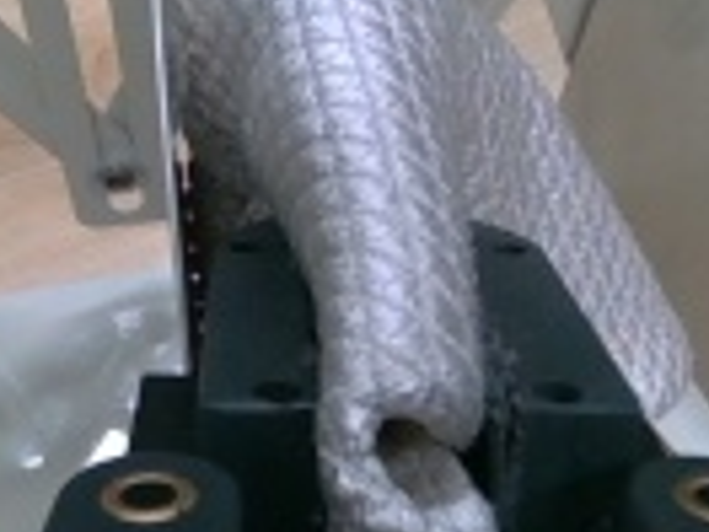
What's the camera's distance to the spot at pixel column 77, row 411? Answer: 23.6 cm.
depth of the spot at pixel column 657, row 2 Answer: 18.7 cm.
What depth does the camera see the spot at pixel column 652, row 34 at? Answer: 19.1 cm.
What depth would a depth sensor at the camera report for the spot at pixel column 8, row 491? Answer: 22.7 cm.
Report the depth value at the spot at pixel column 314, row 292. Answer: 8.8 cm.
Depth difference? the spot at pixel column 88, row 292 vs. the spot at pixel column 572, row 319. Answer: 15.8 cm.
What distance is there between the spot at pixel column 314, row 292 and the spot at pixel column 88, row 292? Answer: 17.0 cm.
